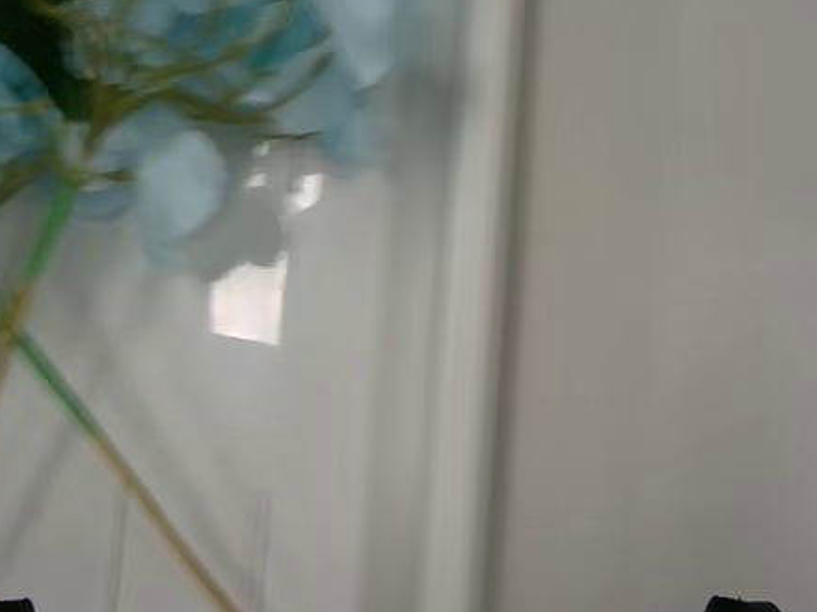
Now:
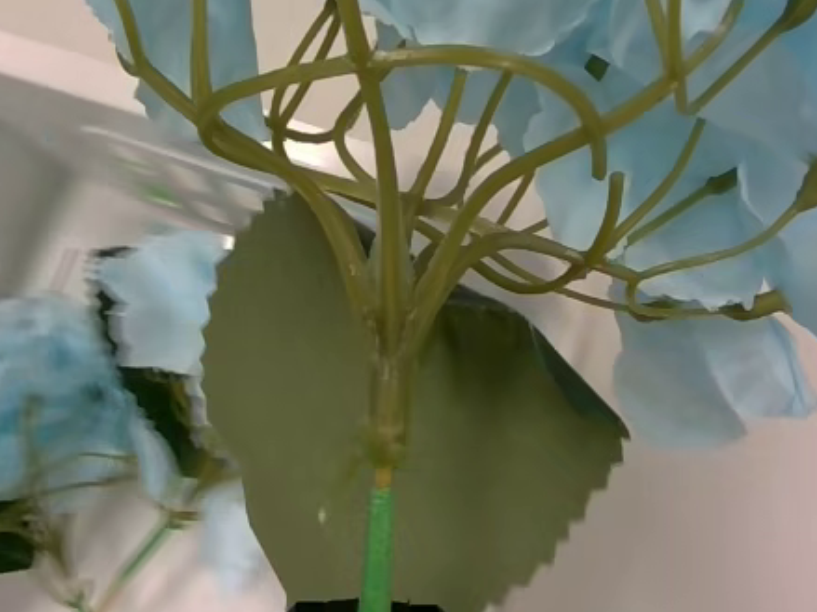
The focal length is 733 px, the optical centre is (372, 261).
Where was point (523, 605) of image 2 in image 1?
[554, 221]
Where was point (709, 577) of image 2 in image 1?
[767, 129]
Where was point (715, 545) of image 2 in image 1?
[764, 92]
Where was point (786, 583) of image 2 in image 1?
out of view
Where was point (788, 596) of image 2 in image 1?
out of view
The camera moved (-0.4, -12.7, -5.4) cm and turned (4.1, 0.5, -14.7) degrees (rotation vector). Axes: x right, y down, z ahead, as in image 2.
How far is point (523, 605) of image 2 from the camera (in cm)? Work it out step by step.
In image 1: (554, 221)
Lens distortion: small
With the camera's turn undone = (554, 221) rotated by (-4.1, -0.5, 14.7) degrees = (545, 320)
Disparity in y = 320 − 605 = -285 px
Pixels from centre = 320 − 261 = 59 px
Depth = (focal length × move down − pixels from centre × move ahead) / disparity = (733 × (-12.7) − 59 × (-5.4)) / (-285) = (-9309.1 − (-318.6)) / (-285) = -8990.5 / (-285) = 31.5 cm
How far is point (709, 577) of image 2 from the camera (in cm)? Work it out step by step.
In image 1: (767, 129)
Lens distortion: small
With the camera's turn undone = (767, 129) rotated by (-4.1, -0.5, 14.7) degrees = (770, 285)
Disparity in y = 285 − 577 = -292 px
Pixels from centre = 285 − 261 = 24 px
Depth = (focal length × move down − pixels from centre × move ahead) / disparity = (733 × (-12.7) − 24 × (-5.4)) / (-292) = (-9309.1 − (-129.6)) / (-292) = -9179.5 / (-292) = 31.4 cm
